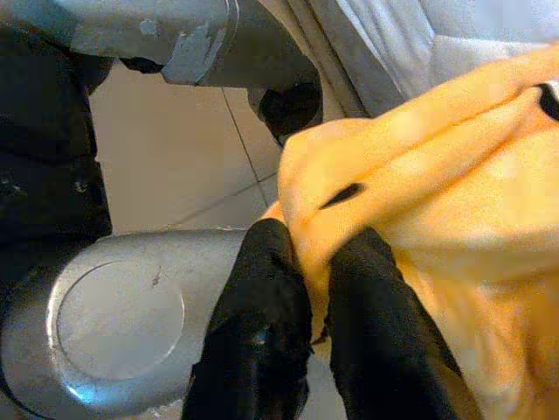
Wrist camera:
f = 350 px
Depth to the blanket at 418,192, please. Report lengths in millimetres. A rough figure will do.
80
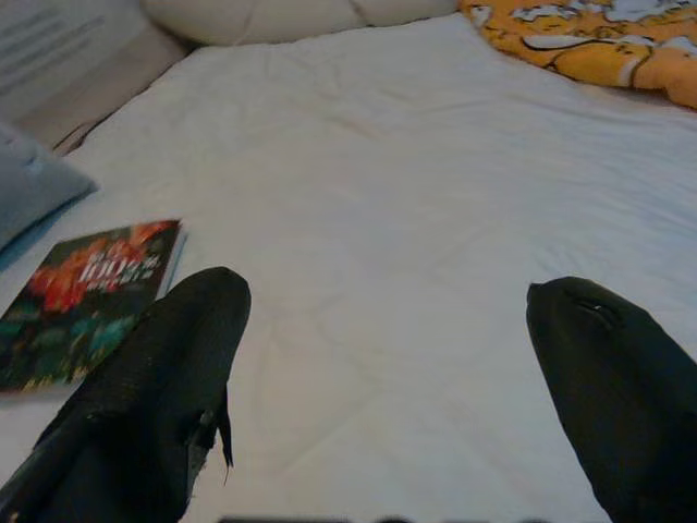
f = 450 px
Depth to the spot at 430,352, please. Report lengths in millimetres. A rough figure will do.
346
